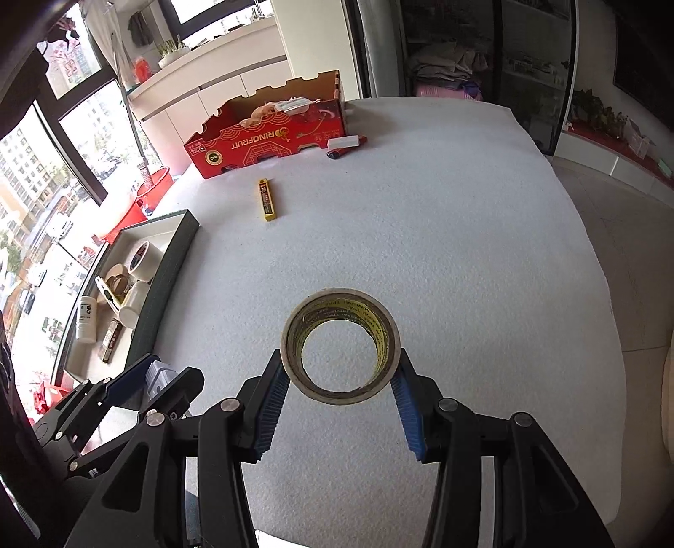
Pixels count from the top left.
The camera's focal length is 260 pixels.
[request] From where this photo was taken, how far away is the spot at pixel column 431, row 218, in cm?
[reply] 27.6 centimetres.
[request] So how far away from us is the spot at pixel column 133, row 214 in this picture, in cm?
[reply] 105.2 centimetres.
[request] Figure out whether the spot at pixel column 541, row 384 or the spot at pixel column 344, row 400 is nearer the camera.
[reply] The spot at pixel column 344, row 400.
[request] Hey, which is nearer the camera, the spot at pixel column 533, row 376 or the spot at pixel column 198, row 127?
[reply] The spot at pixel column 533, row 376.
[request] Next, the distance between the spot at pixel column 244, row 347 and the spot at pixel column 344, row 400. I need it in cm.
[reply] 17.3 centimetres.
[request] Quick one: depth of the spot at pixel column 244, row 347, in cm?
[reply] 23.6 centimetres.
